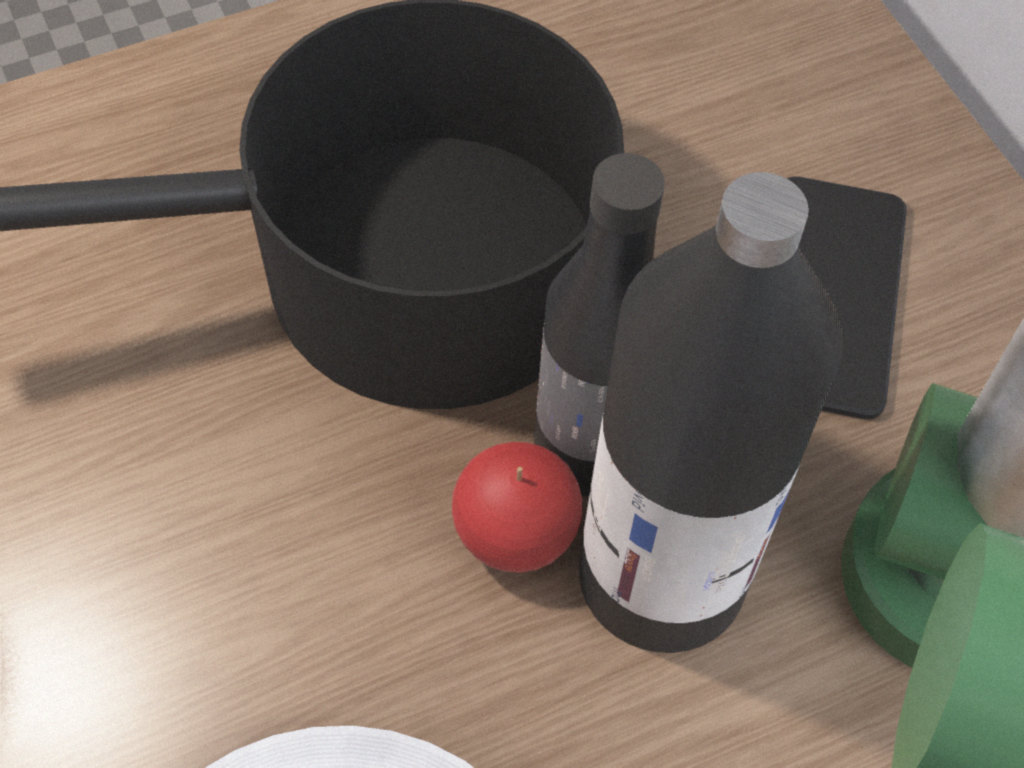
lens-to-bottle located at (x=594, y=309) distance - 68.5 cm
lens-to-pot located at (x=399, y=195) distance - 91.4 cm
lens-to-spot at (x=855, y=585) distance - 77.3 cm
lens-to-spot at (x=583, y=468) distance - 79.2 cm
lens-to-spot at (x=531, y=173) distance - 92.6 cm
